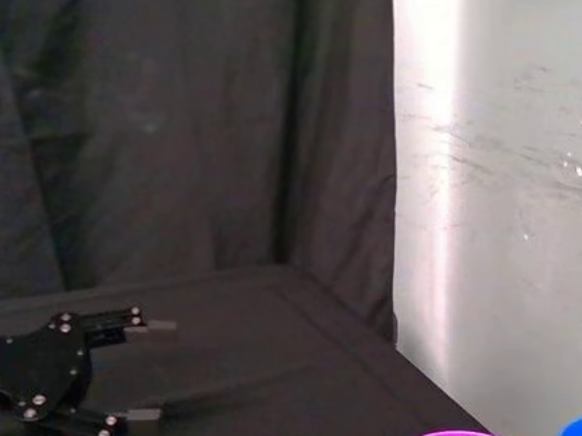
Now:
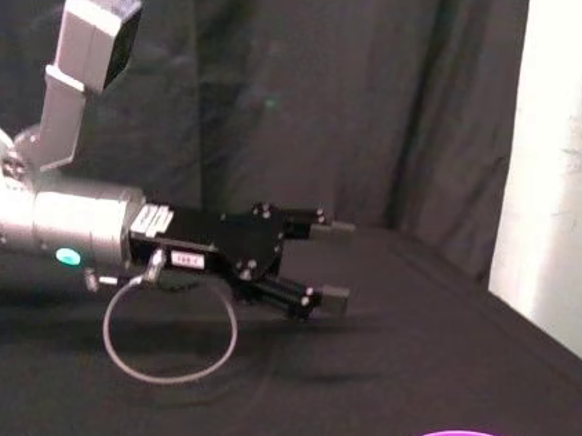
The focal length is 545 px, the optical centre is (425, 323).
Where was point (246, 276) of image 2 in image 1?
[31, 416]
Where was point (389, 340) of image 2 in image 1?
[254, 417]
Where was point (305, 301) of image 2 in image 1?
[104, 435]
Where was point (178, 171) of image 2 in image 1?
[23, 237]
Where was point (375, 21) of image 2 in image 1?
[225, 50]
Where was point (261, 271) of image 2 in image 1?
[51, 405]
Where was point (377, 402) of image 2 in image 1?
out of view
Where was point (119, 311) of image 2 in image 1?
out of view
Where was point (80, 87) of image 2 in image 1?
out of view
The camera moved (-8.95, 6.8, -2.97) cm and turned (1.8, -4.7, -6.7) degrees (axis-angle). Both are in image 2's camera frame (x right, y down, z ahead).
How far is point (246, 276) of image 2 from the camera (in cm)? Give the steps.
Same point in image 1: (31, 416)
Lens distortion: small
Without the rotation = (31, 416) rotated by (-1.8, 4.7, 6.7) degrees = (85, 386)
Parallax in x = 85 - 246 = -161 px
Pixels from centre = 85 - 425 = -340 px
Depth = (focal length × move right - pixels from centre × move ahead) / parallax = (545 × (-8.95) - (-340) × (-2.97)) / (-161) = (-4877.75 - 1009.8) / (-161) = -5887.55 / (-161) = 36.6 cm
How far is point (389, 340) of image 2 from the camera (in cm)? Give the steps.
Same point in image 1: (254, 417)
Lens distortion: small
Without the rotation = (254, 417) rotated by (-1.8, 4.7, 6.7) degrees = (291, 415)
Parallax in x = 291 - 389 = -98 px
Pixels from centre = 291 - 425 = -134 px
Depth = (focal length × move right - pixels from centre × move ahead) / parallax = (545 × (-8.95) - (-134) × (-2.97)) / (-98) = (-4877.75 - 397.98) / (-98) = -5275.73 / (-98) = 53.8 cm
